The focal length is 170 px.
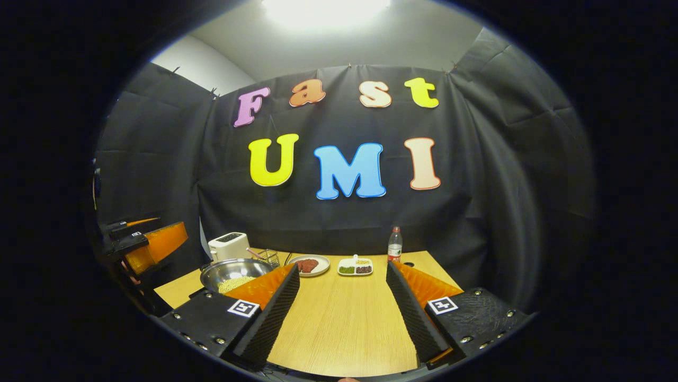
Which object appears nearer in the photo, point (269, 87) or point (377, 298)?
point (377, 298)

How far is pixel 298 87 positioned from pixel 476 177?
1.22m

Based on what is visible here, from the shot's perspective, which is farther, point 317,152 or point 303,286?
point 317,152

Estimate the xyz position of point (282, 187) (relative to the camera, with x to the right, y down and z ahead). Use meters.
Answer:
(-0.321, -0.049, 0.893)

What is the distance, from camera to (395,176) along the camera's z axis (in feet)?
2.64

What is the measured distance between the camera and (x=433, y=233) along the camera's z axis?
0.78 meters

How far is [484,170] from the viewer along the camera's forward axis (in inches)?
26.21

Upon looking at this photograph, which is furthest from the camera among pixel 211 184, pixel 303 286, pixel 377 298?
pixel 211 184

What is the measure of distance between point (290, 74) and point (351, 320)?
156.9 cm

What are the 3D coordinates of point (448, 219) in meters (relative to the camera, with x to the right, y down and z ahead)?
(0.564, 0.148, 0.758)

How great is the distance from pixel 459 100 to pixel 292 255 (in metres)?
1.43

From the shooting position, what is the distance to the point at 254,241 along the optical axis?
36.27 inches

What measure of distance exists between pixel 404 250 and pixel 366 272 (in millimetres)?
287

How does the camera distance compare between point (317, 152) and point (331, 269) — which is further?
point (317, 152)

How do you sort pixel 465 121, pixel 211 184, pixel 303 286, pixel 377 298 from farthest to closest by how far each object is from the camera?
pixel 211 184
pixel 465 121
pixel 303 286
pixel 377 298

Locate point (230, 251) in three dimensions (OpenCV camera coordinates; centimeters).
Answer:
(-51.2, 29.6, 63.4)

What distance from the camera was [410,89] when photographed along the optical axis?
78.3cm

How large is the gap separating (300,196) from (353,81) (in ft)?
2.83

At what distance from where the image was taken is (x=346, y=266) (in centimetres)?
72.4

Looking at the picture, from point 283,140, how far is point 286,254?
735mm

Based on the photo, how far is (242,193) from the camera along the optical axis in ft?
2.98

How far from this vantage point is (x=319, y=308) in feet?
1.45

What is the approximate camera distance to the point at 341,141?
0.84 m
